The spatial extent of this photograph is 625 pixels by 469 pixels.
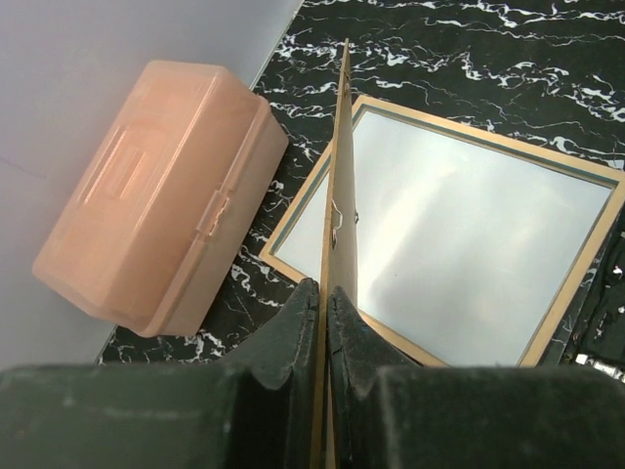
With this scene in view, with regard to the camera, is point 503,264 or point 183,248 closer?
point 503,264

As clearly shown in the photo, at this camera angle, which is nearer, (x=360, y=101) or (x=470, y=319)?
(x=470, y=319)

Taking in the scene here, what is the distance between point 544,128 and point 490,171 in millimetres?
97

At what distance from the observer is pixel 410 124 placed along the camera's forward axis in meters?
0.690

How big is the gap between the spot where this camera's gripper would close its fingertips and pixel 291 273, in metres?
0.539

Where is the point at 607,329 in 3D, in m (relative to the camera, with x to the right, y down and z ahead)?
(0.348, 0.112, 0.477)

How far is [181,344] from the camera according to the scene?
2.450 feet

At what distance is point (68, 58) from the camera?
655 mm

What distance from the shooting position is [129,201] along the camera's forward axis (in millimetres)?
617

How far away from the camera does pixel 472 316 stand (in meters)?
0.545

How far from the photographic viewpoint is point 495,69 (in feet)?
2.166

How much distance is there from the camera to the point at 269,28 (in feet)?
3.010

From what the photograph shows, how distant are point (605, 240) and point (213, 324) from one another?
1.966 ft

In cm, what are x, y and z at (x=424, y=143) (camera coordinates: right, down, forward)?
(17.9, -14.5, 66.6)

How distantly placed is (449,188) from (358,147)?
0.588 ft

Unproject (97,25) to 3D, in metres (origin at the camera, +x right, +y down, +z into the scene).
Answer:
(-0.336, -0.326, 0.670)

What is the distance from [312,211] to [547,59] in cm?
43.3

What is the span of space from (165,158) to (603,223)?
592 millimetres

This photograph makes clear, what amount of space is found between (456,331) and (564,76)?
408 millimetres

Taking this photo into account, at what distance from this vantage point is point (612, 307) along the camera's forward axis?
1.583 feet

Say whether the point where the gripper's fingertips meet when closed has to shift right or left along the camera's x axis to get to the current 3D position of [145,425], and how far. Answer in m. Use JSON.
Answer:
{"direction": "left", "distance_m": 0.016}

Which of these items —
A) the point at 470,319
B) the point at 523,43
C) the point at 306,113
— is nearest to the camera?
the point at 470,319

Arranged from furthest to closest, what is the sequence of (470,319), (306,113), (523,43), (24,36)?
(306,113) > (523,43) > (24,36) > (470,319)

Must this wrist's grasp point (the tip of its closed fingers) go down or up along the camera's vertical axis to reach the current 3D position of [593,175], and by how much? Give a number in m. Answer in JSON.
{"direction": "up", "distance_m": 0.096}

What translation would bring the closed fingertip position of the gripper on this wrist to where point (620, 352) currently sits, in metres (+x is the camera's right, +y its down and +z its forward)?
(0.350, 0.116, 0.314)

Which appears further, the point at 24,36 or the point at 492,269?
the point at 24,36

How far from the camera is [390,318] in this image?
594 millimetres
